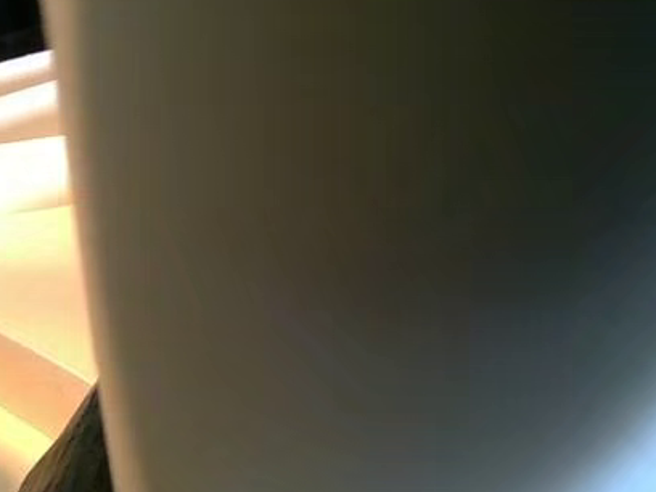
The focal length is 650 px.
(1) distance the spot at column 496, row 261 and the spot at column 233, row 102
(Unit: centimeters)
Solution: 2.5
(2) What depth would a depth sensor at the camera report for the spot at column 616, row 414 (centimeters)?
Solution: 6.0
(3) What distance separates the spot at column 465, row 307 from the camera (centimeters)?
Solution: 5.5
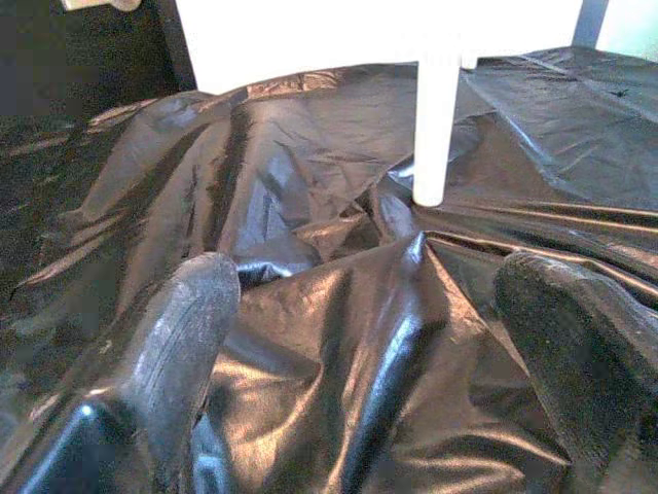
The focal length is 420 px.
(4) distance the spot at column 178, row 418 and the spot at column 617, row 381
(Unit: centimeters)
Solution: 7.0
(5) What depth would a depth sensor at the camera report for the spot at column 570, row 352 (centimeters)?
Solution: 7.6
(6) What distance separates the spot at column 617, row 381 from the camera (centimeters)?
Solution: 6.4
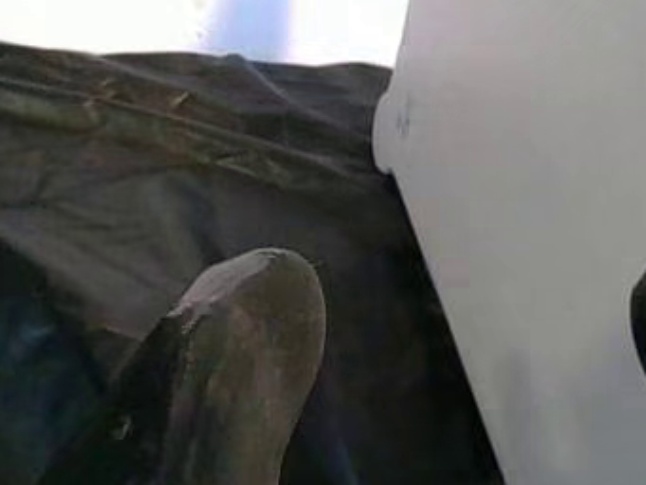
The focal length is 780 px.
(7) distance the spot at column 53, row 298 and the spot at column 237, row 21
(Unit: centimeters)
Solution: 35.1
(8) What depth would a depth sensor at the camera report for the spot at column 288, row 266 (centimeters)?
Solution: 9.9
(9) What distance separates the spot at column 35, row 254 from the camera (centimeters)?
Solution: 38.2
